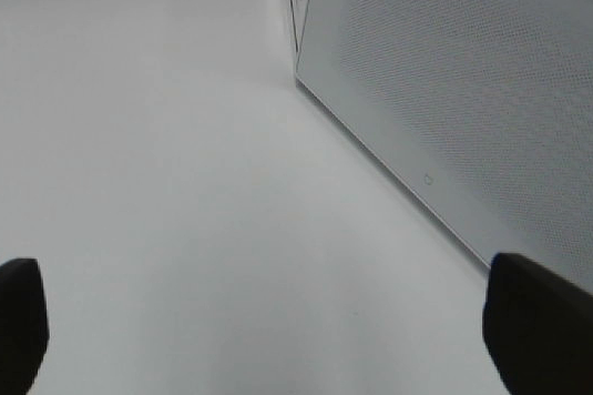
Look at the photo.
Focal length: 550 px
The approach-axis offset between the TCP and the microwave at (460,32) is 25.9 centimeters.
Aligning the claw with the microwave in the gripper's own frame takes 12.9 centimeters right and 1.8 centimeters up.
